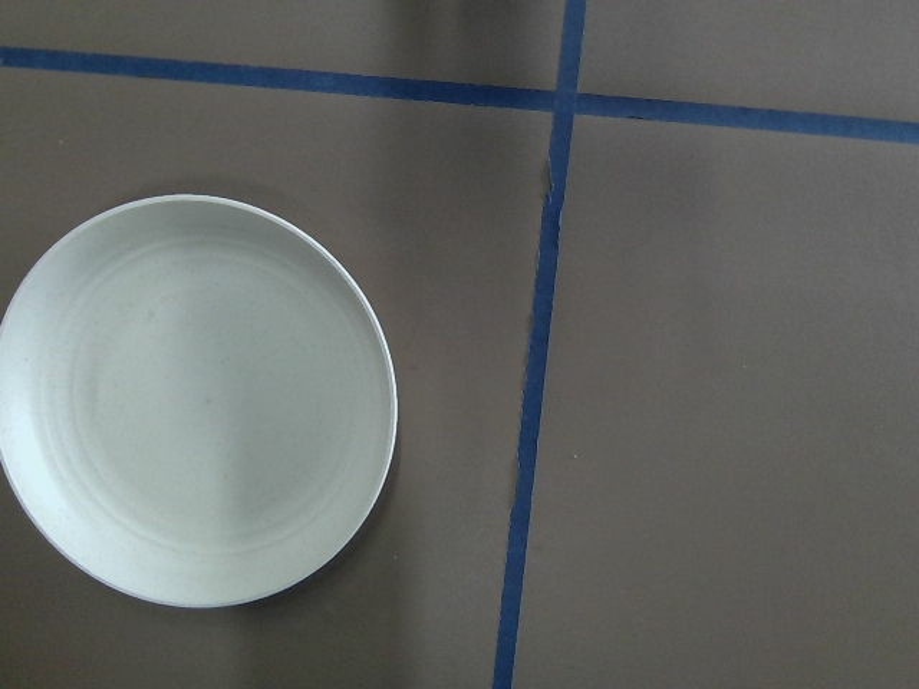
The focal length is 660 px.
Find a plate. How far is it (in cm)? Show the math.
Pixel: (198, 381)
Edge pixels: (198, 195), (198, 606)
Span in the image = 606 − 195 = 411 px
Physical span ≈ 20.9 cm
Depth = focal length × physical span ÷ span in the image = 660 × 20.9 ÷ 411 = 33.6 cm
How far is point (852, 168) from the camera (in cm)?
32.5
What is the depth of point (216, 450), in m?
0.352
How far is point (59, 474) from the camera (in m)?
0.346
